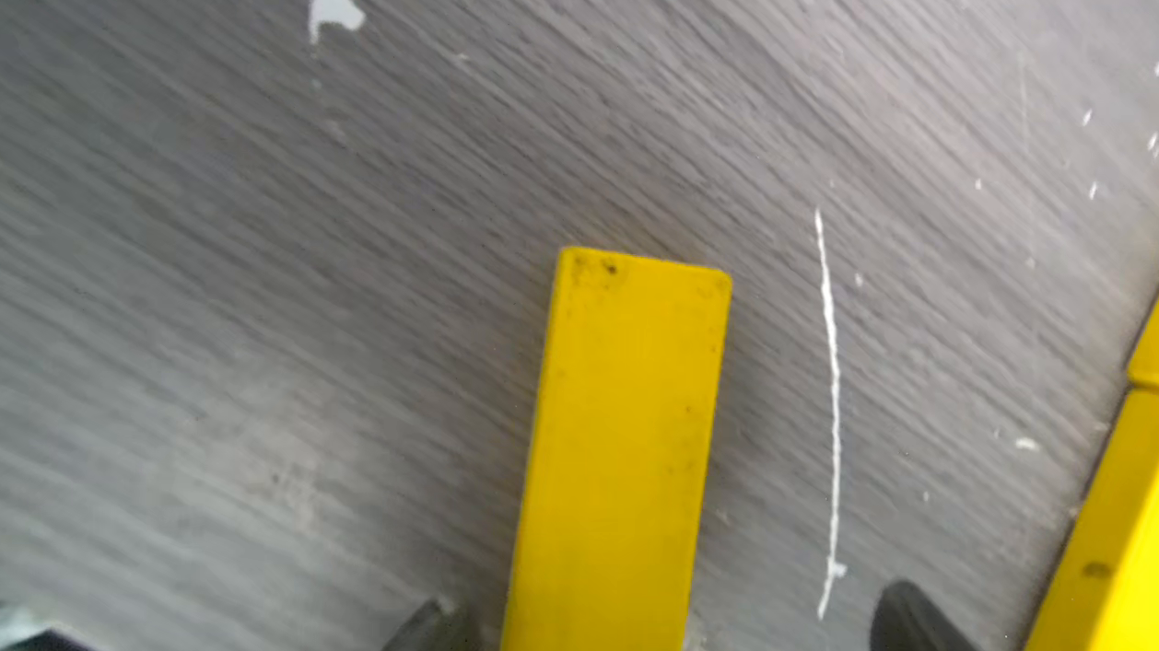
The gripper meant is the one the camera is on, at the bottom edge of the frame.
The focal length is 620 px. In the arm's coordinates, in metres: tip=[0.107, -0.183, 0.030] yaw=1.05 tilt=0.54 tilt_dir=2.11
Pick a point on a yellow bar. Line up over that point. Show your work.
Yellow bar: at (638, 317)
Where the gripper would land: (657, 613)
Gap right in the image: about -0.003 m
Gap up in the image: about 0.044 m
Image right, in the arm's axes = (cos(yaw), sin(yaw)) = (cos(1.05), sin(1.05)) = (0.498, 0.867)
Image up, in the arm's axes = (-sin(yaw), cos(yaw)) = (-0.867, 0.498)
Move = gap right * image right + gap up * image up = -0.003 * (0.498, 0.867) + 0.044 * (-0.867, 0.498) = (-0.040, 0.019) m
Target = tip + move = (0.107, -0.183) + (-0.040, 0.019) = (0.067, -0.164) m
Distance to move = sqrt((-0.040)^2 + 0.019^2) = 0.044 m
Lined up before moving (within 0.02 m)? 0.044 >= 0.02, so no
